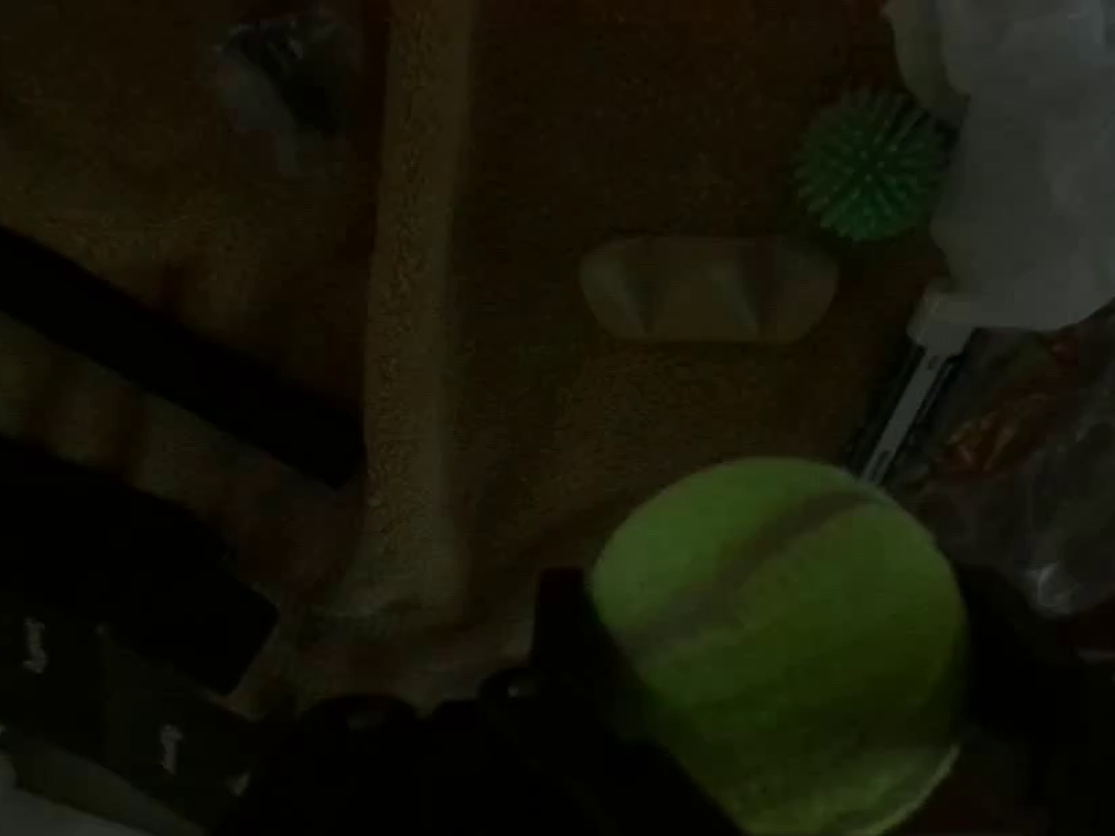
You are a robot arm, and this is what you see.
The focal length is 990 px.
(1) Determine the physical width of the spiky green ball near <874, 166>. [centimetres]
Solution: 4.0 centimetres
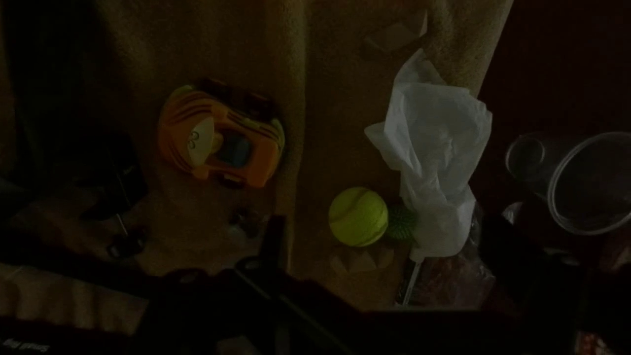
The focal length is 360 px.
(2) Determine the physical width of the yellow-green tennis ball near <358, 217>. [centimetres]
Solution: 6.1 centimetres
